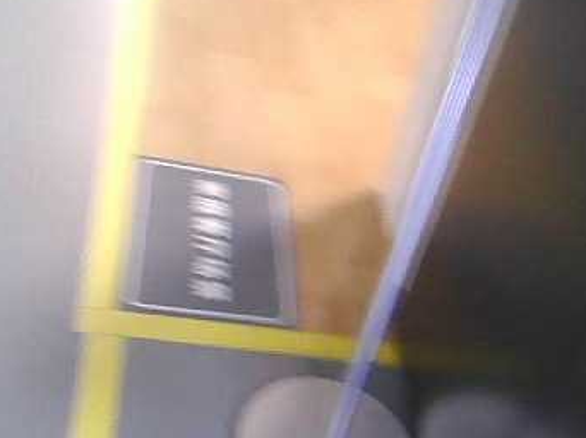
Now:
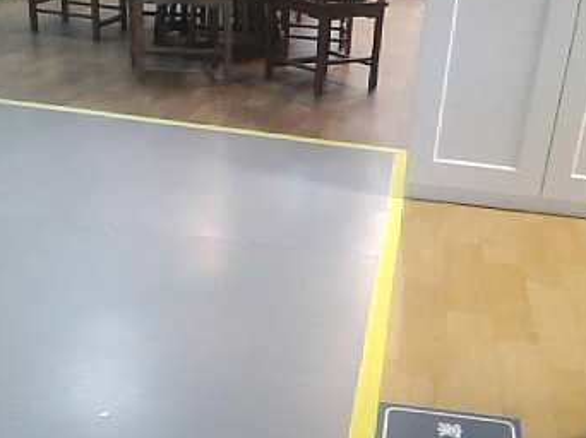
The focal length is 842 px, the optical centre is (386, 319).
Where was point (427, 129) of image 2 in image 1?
out of view
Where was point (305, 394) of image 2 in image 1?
[46, 141]
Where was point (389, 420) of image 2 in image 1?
[143, 173]
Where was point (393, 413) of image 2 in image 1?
[146, 166]
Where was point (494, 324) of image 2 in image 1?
[260, 70]
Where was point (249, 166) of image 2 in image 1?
out of view
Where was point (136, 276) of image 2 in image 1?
out of view
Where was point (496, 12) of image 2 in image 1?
out of view
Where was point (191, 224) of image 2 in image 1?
out of view
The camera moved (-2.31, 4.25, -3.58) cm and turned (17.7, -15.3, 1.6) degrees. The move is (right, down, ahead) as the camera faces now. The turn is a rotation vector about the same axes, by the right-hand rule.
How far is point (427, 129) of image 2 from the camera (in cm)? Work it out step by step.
Same point in image 1: out of view, so can't triangulate
Depth by eye ≈ 293.5 cm
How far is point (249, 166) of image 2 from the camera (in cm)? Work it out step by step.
Same point in image 1: out of view, so can't triangulate
Depth by eye ≈ 313.8 cm
